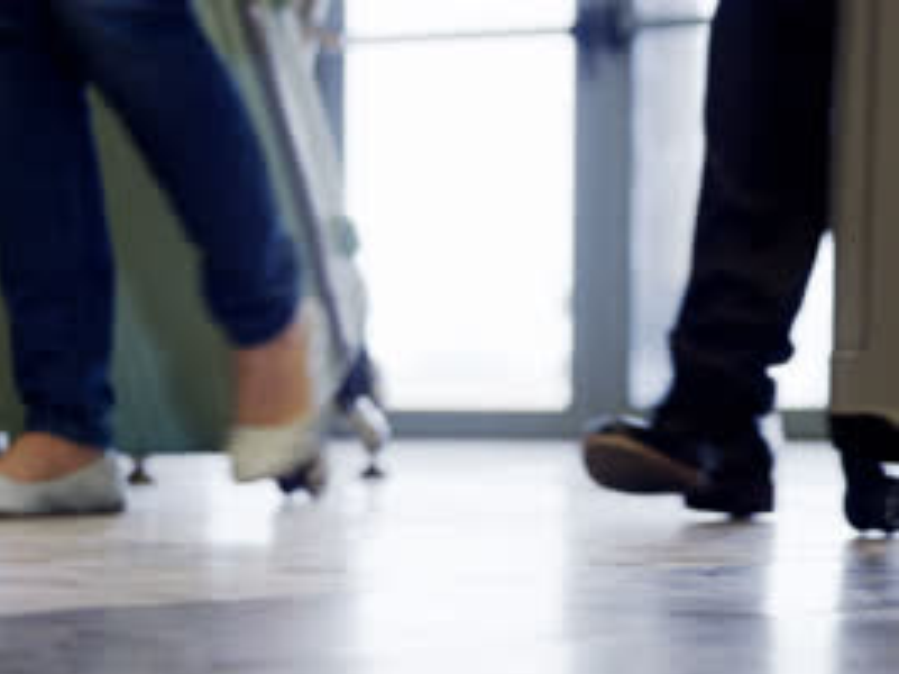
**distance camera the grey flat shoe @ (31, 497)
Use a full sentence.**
The grey flat shoe @ (31, 497) lies at roughly 3.39 metres from the camera.

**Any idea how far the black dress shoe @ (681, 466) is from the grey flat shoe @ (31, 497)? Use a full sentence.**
The distance from the black dress shoe @ (681, 466) to the grey flat shoe @ (31, 497) is 0.74 metres.

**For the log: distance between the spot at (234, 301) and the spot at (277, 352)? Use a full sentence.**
The spot at (234, 301) and the spot at (277, 352) are 0.08 metres apart.

